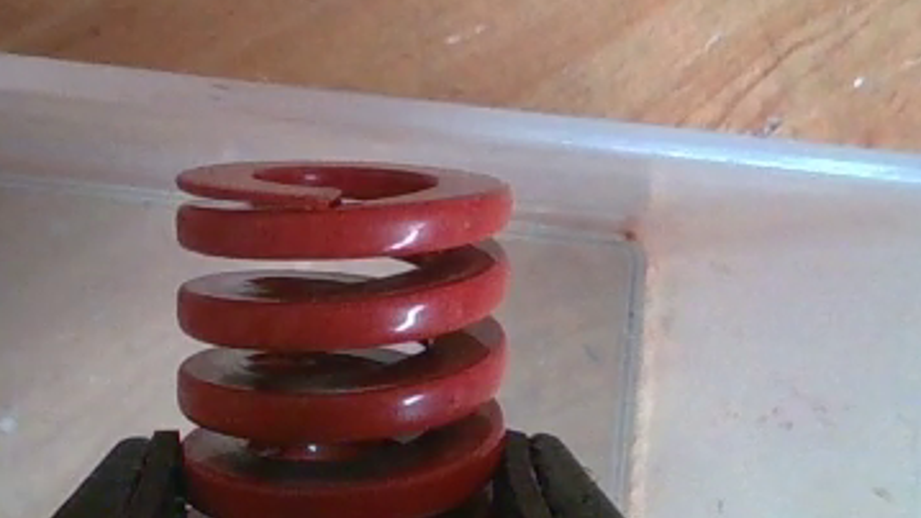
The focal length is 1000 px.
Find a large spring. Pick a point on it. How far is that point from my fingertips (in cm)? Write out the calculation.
Where the fingertips would meet: pixel (340, 481), depth ≈ 9.5 cm
Large spring: pixel (342, 450), depth ≈ 8.2 cm
Forward = object depth - fingertip depth = 8.2 - 9.5 = -1.3 cm
Right of the fingertips ≈ 0.0 cm
Down from the fingertips ≈ -0.7 cm
Straight-line distance = √(forward² + right² + down²) = √((-1.3)² + 0.0² + (-0.7)²) = 1.5 cm
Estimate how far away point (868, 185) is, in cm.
10.2
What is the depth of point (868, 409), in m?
0.12
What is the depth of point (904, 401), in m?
0.11
